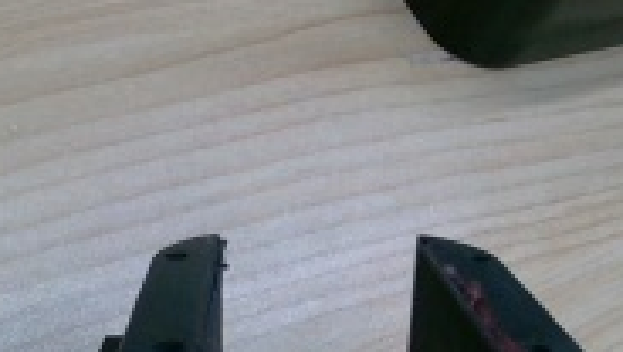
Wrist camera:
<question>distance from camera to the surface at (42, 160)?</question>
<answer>Roughly 0.149 m.</answer>
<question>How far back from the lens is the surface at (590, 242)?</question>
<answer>Roughly 0.188 m.</answer>
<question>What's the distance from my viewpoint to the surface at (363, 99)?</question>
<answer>Roughly 0.190 m.</answer>
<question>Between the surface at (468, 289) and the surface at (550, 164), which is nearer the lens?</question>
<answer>The surface at (468, 289).</answer>
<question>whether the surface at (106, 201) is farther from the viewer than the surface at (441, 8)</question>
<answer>Nope.</answer>
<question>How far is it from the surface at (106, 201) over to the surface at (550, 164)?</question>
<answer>Roughly 0.116 m.</answer>
